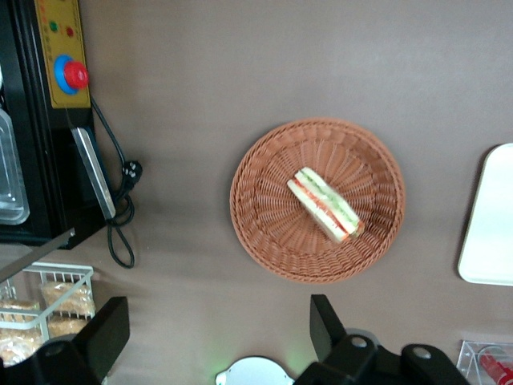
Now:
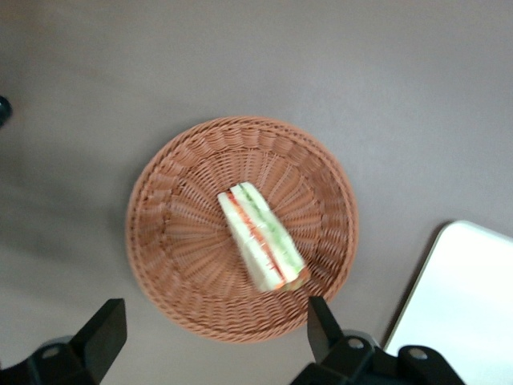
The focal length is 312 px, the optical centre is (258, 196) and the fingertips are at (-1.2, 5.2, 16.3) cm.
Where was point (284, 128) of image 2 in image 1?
[321, 122]
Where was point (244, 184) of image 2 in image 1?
[303, 170]
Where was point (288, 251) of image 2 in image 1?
[345, 211]
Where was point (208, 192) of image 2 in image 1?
[280, 182]
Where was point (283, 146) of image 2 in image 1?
[324, 133]
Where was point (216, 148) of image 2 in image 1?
[276, 150]
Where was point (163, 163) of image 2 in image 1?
[244, 173]
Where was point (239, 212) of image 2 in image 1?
[305, 191]
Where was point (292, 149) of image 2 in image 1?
[331, 134]
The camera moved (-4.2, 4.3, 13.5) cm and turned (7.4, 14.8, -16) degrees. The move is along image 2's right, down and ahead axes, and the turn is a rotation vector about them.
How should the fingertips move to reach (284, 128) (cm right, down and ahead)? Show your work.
Match in image 1: (321, 122)
Lens distortion: small
Without the rotation = (321, 122) rotated by (-7.4, -14.8, 16) degrees = (252, 173)
Shift in y = 173 - 128 = 45 px
Pixels from centre = 173 - 196 = -23 px
Depth = (focal length * move down - pixels from centre * move ahead) / shift = (312 * 4.3 - (-23) * 13.5) / 45 = (1341.6 - (-310.5)) / 45 = 1652.1 / 45 = 36.7 cm
Right of the camera = (x - centre x) * depth / focal length = (284 - 258) * 36.7 / 312 = 3.1 cm
Down from the camera = (y - centre y) * depth / focal length = (128 - 196) * 36.7 / 312 = -8.0 cm
Offset = (right, down, depth) - fingertips = (3.1, -8.0, 36.7) - (-1.2, 5.2, 16.3) = (4.3, -13.2, 20.4) cm
Would the fingertips close on that exact spot? no
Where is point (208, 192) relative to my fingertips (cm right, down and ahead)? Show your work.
Match in image 1: (280, 182)
Lens distortion: small
Without the rotation = (280, 182) rotated by (-7.4, -14.8, 16) degrees = (197, 217)
Shift in y = 217 - 192 = 25 px
Pixels from centre = 217 - 196 = 21 px
Depth = (focal length * move down - pixels from centre * move ahead) / shift = (312 * 4.3 - 21 * 13.5) / 25 = (1341.6 - 283.5) / 25 = 1058.1 / 25 = 42.3 cm
Right of the camera = (x - centre x) * depth / focal length = (208 - 258) * 42.3 / 312 = -6.8 cm
Down from the camera = (y - centre y) * depth / focal length = (192 - 196) * 42.3 / 312 = -0.5 cm
Offset = (right, down, depth) - fingertips = (-6.8, -0.5, 42.3) - (-1.2, 5.2, 16.3) = (-5.6, -5.7, 26.0) cm
Would the fingertips close on that exact spot? no
